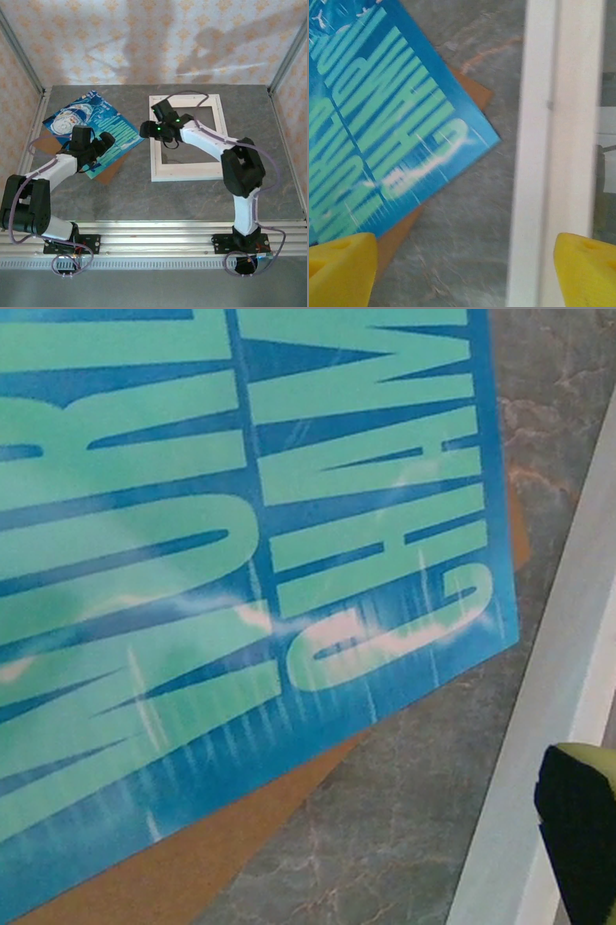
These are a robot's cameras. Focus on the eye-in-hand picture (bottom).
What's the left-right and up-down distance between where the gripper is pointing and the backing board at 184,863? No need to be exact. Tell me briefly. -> 1 centimeter to the left and 8 centimeters down.
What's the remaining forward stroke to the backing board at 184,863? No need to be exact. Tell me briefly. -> 4 centimeters ahead.
